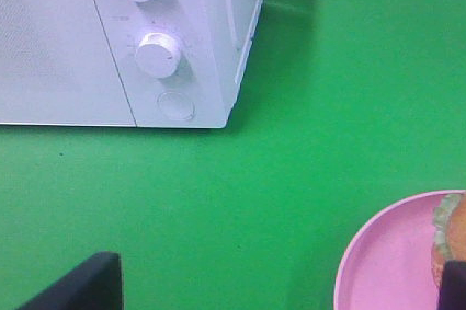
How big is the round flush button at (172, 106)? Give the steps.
Actual size ≈ 3.4 cm
Edge pixels: (159, 106), (194, 106)
Size in the image = 194 − 159 = 35 px
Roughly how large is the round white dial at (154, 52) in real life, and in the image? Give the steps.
Actual size ≈ 3.5 cm
Edge pixels: (138, 45), (178, 64)
Size in the image = √((178 − 138)² + (64 − 45)²) = 44 px
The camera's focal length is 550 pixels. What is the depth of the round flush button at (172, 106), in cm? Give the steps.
Distance from the camera = focal length × actual size ÷ size in the image = 550 × 3.4 ÷ 35 = 53.4 cm
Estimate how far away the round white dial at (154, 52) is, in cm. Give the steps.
Distance from the camera = focal length × actual size ÷ size in the image = 550 × 3.5 ÷ 44 = 43.8 cm
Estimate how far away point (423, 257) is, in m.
0.434
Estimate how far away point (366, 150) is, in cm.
53.4
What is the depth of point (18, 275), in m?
0.456
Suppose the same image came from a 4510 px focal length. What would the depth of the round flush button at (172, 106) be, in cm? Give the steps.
Distance from the camera = focal length × actual size ÷ size in the image = 4510 × 3.4 ÷ 35 = 438.1 cm
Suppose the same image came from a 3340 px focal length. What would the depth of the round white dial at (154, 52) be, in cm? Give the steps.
Distance from the camera = focal length × actual size ÷ size in the image = 3340 × 3.5 ÷ 44 = 265.7 cm
